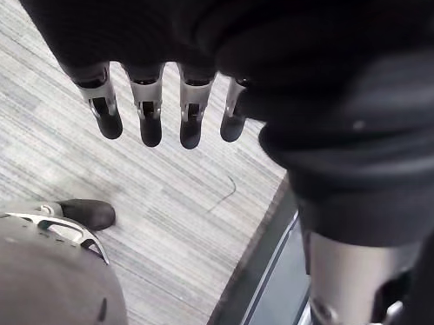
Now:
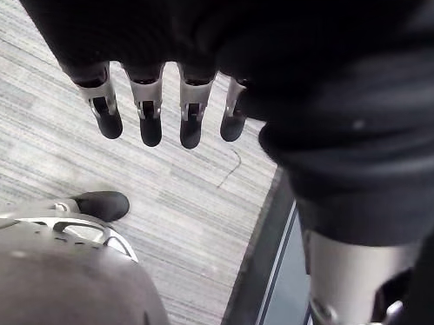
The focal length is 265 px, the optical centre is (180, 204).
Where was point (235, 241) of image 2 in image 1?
[219, 268]
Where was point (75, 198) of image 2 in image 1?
[61, 203]
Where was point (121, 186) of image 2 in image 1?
[110, 197]
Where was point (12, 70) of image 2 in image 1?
[22, 73]
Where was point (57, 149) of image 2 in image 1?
[53, 153]
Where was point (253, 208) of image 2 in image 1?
[242, 238]
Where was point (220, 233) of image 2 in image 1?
[204, 258]
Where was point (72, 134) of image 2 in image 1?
[70, 140]
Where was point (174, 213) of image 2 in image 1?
[160, 231]
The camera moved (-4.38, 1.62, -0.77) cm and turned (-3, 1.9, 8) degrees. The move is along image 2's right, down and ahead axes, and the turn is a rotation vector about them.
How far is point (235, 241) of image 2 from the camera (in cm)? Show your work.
Match in image 1: (219, 268)
Lens distortion: small
With the camera's turn undone = (219, 268) rotated by (3, -1.9, -8) degrees = (217, 248)
Parallax in x = 217 - 235 = -18 px
Pixels from centre = 217 - 180 = 37 px
Depth = (focal length * move right - pixels from centre * move ahead) / parallax = (265 * (-4.38) - 37 * (-0.77)) / (-18) = (-1160.7 - (-28.49)) / (-18) = -1132.21 / (-18) = 62.9 cm
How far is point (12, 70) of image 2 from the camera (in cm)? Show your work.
Match in image 1: (22, 73)
Lens distortion: small
With the camera's turn undone = (22, 73) rotated by (3, -1.9, -8) degrees = (-13, 77)
Parallax in x = -13 - 12 = -25 px
Pixels from centre = -13 - 180 = -193 px
Depth = (focal length * move right - pixels from centre * move ahead) / parallax = (265 * (-4.38) - (-193) * (-0.77)) / (-25) = (-1160.7 - 148.61) / (-25) = -1309.31 / (-25) = 52.4 cm
